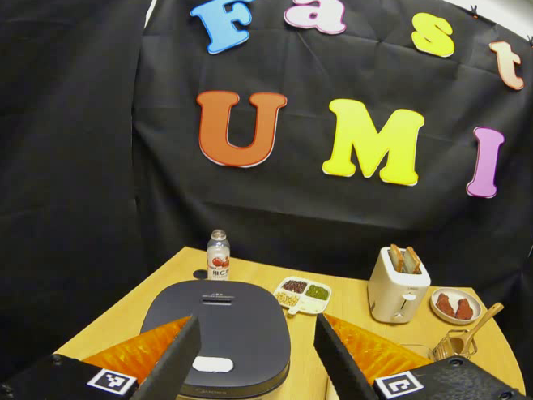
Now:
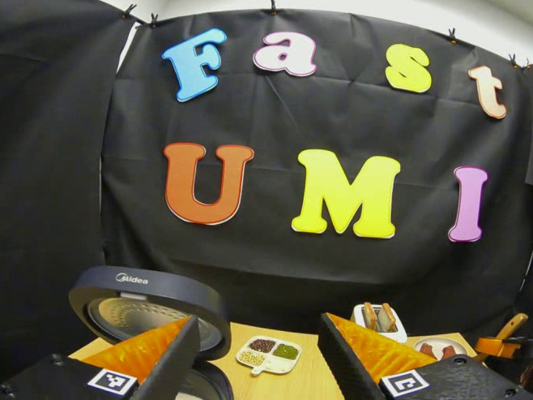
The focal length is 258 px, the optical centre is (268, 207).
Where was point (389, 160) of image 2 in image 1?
[414, 113]
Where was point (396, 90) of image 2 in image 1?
[421, 52]
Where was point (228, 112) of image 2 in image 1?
[261, 63]
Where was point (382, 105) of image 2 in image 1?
[408, 64]
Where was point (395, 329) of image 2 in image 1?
[419, 271]
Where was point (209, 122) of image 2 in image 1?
[241, 72]
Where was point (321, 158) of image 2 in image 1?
[350, 107]
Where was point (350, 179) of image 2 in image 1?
[378, 128]
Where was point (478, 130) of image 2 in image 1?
[497, 96]
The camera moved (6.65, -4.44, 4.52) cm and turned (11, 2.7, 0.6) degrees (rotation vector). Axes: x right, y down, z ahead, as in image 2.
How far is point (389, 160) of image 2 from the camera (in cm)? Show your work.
Same point in image 1: (414, 113)
Lens distortion: too large to triangulate
Depth ~ 78.3 cm
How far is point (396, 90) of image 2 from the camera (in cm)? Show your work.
Same point in image 1: (421, 52)
Lens distortion: too large to triangulate
Depth ~ 74.7 cm
